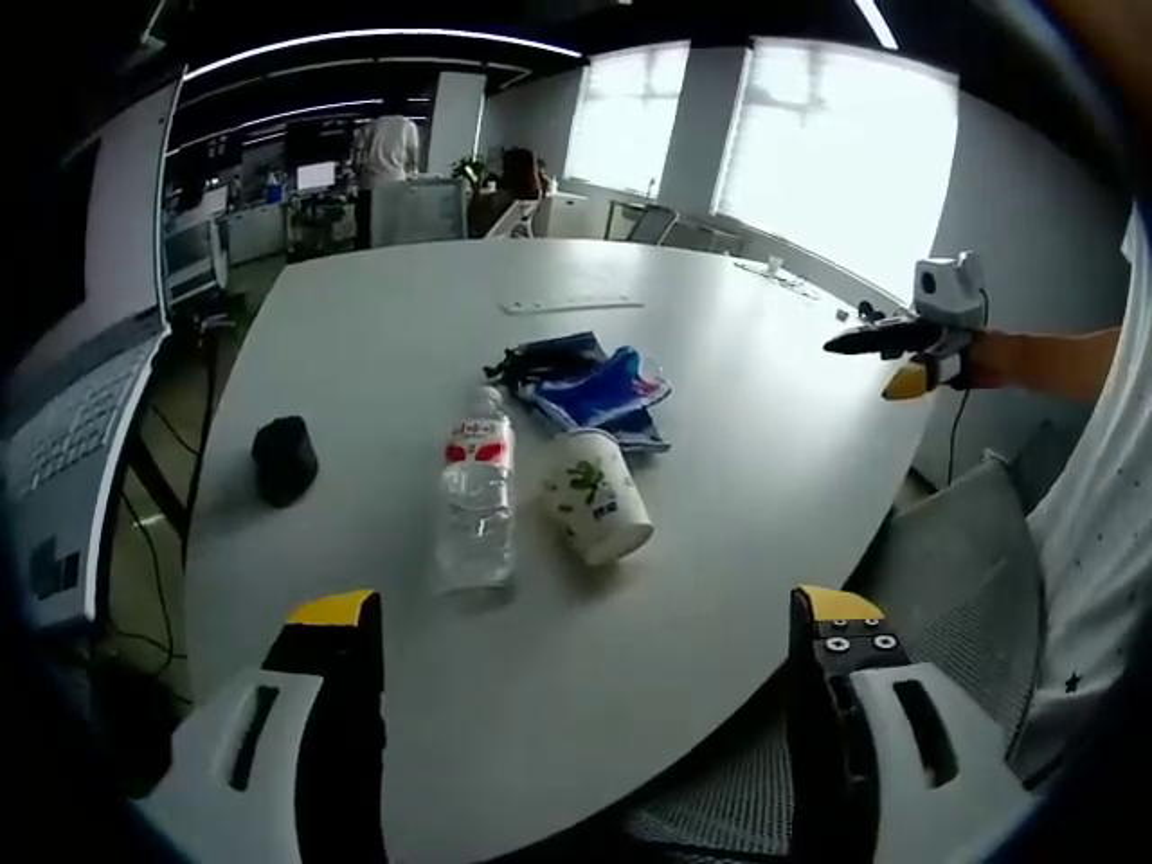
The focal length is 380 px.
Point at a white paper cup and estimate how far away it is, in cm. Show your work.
Location: (596, 497)
Edge pixels: (550, 515), (633, 479)
Size in pixels = sqrt((633 - 550)^2 + (515 - 479)^2) = 90 px
True size: about 6.1 cm
Distance from the camera = focal length * true size / size in pixels = 380 * 6.1 / 90 = 25.8 cm
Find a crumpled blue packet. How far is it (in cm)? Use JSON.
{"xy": [603, 389], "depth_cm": 38.6}
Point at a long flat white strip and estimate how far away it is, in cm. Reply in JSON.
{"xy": [569, 305], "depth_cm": 64.9}
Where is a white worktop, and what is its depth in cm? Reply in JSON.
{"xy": [720, 540], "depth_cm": 29.3}
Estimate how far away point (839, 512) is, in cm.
34.0
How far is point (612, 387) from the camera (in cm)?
39.1
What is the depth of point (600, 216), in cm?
349.1
